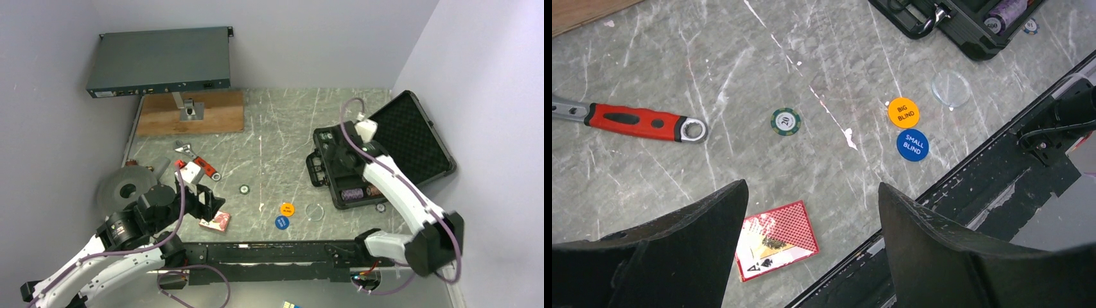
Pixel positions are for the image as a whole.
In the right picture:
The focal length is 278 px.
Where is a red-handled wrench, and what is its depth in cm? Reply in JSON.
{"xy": [641, 122], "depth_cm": 32.9}
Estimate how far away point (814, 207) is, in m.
0.353
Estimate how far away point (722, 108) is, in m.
0.366
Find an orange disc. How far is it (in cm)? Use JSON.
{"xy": [903, 112], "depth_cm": 41.0}
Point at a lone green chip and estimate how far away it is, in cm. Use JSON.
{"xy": [786, 121], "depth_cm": 37.5}
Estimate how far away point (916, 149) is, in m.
0.398
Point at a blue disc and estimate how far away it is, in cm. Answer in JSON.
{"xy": [912, 144], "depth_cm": 39.8}
